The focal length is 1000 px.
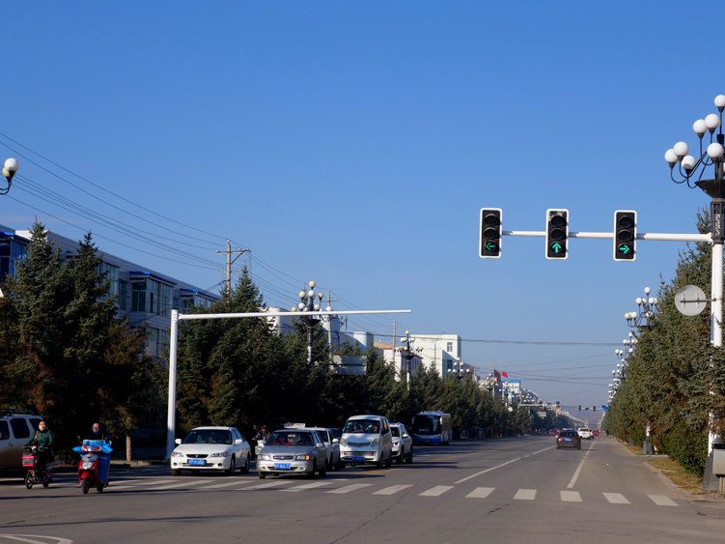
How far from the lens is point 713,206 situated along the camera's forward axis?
2573cm

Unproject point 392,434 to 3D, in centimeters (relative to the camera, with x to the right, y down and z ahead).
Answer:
(129, 701, 4306)

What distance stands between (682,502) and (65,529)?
1480cm

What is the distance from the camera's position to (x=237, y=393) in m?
44.3

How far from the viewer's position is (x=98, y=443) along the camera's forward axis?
23.0m

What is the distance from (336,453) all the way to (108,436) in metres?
9.77

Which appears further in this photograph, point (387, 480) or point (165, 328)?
point (165, 328)

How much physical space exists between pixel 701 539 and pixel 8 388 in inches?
974

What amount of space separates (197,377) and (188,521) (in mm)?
28306

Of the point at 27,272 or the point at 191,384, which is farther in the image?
the point at 191,384

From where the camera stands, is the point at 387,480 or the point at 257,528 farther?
the point at 387,480

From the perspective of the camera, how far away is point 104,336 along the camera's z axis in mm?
34282

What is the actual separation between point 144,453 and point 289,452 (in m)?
25.1

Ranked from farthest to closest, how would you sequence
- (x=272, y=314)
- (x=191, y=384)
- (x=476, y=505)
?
(x=191, y=384), (x=272, y=314), (x=476, y=505)

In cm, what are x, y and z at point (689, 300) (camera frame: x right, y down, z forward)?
(829, 73, 2537)

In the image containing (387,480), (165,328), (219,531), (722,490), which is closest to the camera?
(219,531)

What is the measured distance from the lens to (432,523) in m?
16.7

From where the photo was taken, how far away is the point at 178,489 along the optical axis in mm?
24843

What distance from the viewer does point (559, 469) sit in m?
41.7

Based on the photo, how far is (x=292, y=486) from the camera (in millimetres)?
26143

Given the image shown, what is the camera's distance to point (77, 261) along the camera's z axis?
36.4m

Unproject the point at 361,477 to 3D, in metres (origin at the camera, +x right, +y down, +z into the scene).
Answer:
(-0.03, 6.47, 31.33)

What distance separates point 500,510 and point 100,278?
20.6 meters
